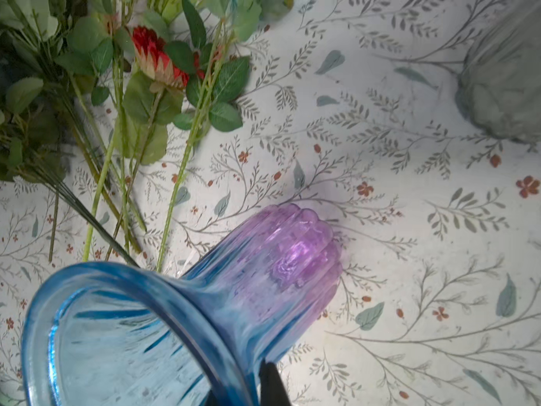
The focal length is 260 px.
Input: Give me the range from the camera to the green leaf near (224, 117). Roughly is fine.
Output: About 31 cm.
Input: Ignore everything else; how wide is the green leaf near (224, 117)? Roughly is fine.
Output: My estimate is 4 cm.
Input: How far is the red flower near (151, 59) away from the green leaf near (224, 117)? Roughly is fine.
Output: About 9 cm.
